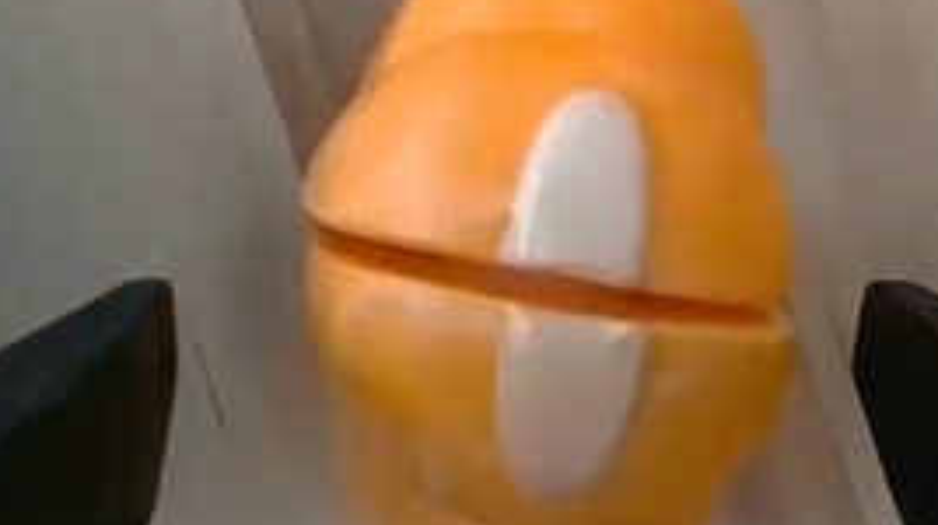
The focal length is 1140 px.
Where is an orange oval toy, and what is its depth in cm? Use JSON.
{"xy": [544, 180], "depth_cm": 8.5}
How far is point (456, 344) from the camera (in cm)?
8.6
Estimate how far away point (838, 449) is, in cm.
11.7
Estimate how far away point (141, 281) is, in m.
0.104
